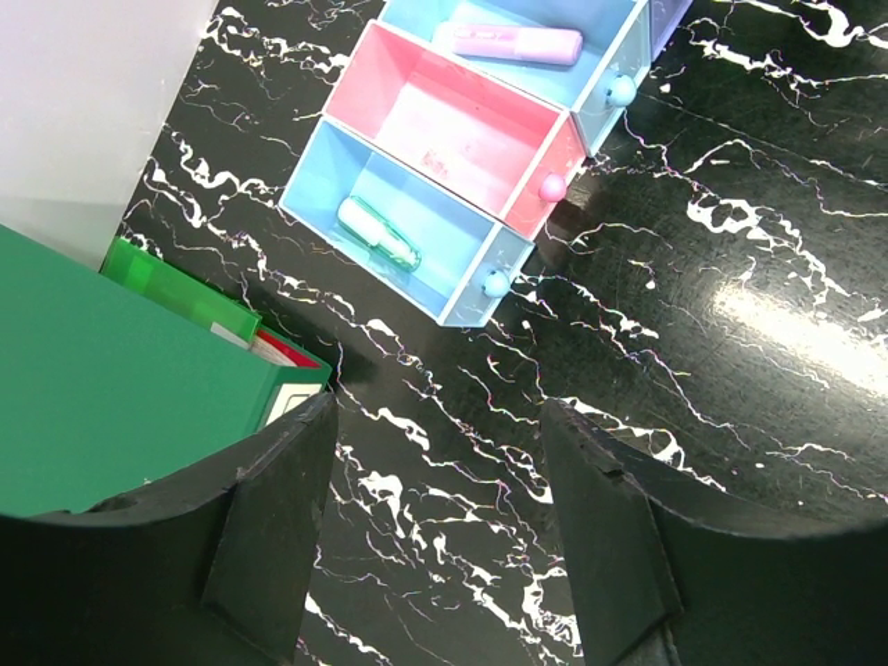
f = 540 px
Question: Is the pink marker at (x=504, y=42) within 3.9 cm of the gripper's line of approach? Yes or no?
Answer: no

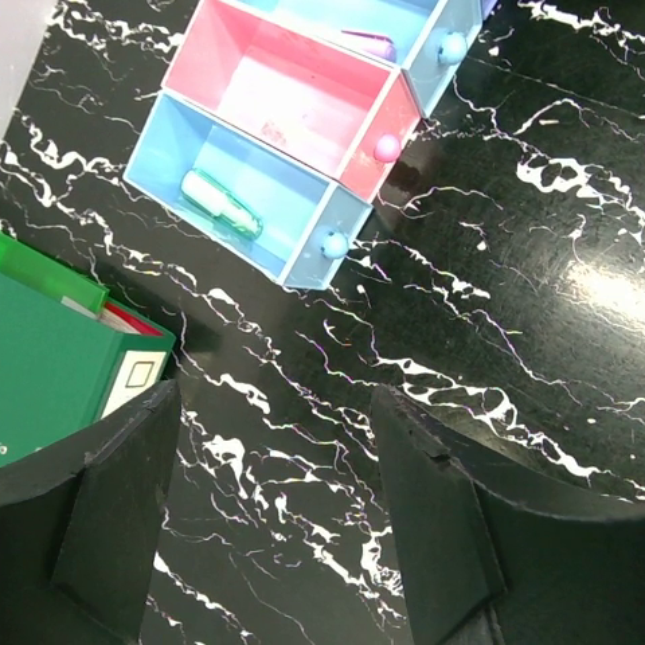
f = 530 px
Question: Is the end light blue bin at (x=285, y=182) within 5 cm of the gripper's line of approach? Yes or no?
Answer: no

